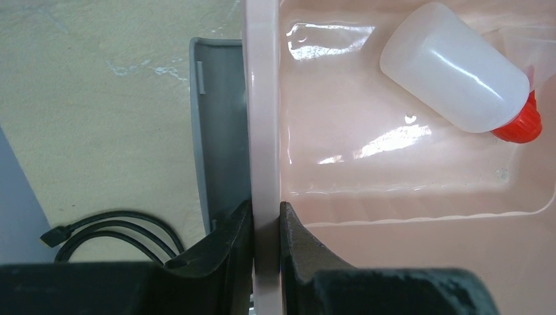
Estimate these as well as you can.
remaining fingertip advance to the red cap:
3.3 in
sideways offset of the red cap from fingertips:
7.8 in to the right
